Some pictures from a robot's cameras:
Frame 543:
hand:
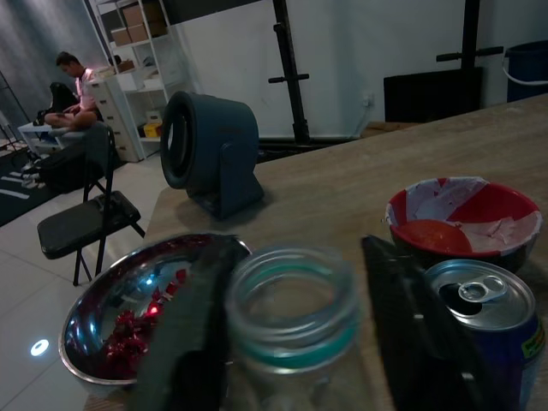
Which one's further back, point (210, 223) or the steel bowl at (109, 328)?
point (210, 223)

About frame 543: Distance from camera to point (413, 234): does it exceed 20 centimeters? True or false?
True.

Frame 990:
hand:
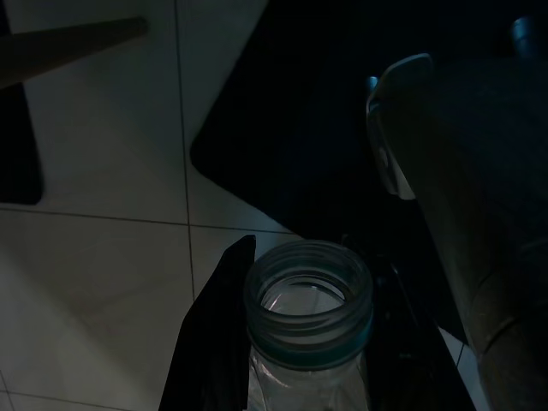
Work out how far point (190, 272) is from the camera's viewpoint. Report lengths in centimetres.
76.7

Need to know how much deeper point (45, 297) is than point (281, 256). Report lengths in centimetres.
76.1

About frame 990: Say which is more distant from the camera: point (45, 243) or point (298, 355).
point (45, 243)

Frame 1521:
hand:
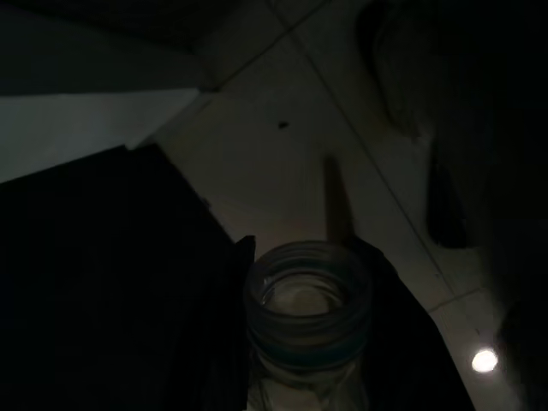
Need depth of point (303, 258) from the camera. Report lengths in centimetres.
9.1

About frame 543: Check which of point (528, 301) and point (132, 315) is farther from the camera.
point (132, 315)

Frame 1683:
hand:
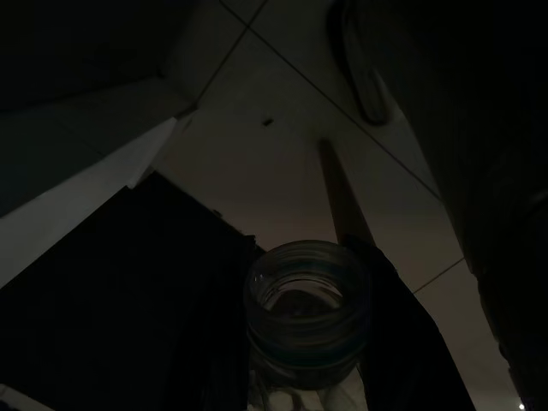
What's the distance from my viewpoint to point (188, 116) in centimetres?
58.3

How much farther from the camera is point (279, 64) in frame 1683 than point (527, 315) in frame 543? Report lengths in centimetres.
38.5

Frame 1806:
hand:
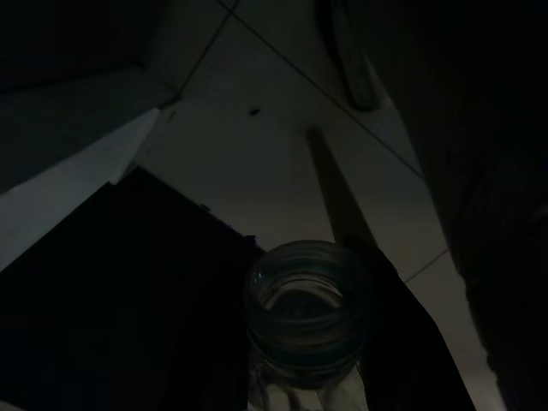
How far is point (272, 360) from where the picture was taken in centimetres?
7.7

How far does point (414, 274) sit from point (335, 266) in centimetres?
65.5

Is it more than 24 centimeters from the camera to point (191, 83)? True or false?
True.

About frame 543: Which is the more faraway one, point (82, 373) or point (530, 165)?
point (530, 165)

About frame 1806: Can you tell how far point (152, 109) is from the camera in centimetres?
47.8

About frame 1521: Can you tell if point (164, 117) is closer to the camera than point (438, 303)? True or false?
True.

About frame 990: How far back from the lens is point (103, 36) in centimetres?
42.5

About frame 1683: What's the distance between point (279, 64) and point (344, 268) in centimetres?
52.8

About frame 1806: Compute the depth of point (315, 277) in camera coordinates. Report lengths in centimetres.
8.7

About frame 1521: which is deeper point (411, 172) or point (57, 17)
point (411, 172)

